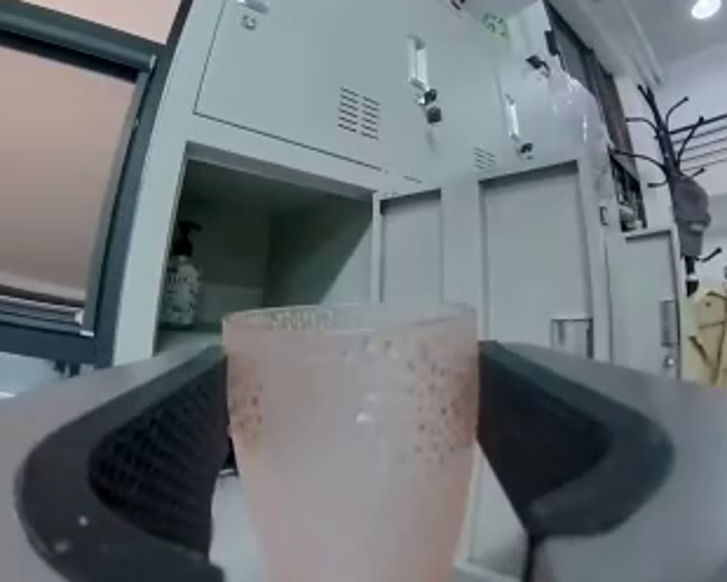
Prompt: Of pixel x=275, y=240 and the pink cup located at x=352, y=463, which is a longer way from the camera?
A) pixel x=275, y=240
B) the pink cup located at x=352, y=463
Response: A

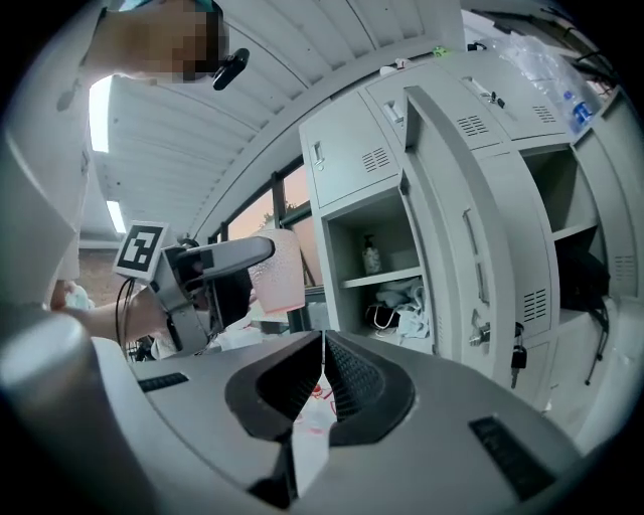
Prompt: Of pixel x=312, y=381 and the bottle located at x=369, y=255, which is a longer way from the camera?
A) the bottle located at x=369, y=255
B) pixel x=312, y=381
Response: A

